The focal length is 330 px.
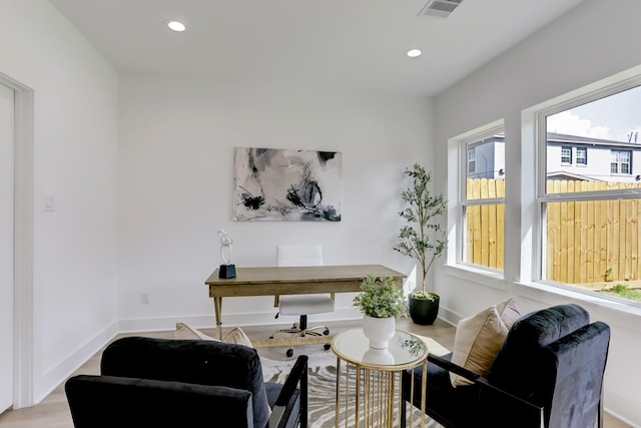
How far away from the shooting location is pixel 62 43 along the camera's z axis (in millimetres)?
2537

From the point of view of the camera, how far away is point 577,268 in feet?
8.54

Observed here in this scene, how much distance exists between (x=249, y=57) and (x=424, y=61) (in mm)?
1690

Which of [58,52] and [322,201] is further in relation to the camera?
[322,201]

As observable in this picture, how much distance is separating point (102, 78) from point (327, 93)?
2304 millimetres

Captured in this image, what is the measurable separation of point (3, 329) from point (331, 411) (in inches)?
83.8

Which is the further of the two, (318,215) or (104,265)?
(318,215)

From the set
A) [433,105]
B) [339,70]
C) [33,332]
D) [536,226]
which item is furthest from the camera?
[433,105]

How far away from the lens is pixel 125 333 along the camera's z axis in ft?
11.5

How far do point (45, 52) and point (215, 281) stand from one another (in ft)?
6.65

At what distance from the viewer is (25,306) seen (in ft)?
7.22

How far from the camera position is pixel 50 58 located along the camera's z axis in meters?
2.39

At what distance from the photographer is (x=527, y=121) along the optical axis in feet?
9.61

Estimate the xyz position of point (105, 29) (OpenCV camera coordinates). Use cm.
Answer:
(-175, -150, 271)

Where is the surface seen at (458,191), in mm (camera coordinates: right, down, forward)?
(1675, -268, 4039)

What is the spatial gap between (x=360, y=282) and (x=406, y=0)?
2.18 metres

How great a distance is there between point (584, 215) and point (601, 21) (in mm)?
1344

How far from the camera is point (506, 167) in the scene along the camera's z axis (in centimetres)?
312

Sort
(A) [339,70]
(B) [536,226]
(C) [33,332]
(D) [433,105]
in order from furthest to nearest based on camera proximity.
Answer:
(D) [433,105], (A) [339,70], (B) [536,226], (C) [33,332]

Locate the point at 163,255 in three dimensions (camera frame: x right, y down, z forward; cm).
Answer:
(-170, 44, 360)

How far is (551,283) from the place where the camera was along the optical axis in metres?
2.81

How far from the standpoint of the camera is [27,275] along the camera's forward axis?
2205 mm

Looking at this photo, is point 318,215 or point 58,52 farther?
point 318,215
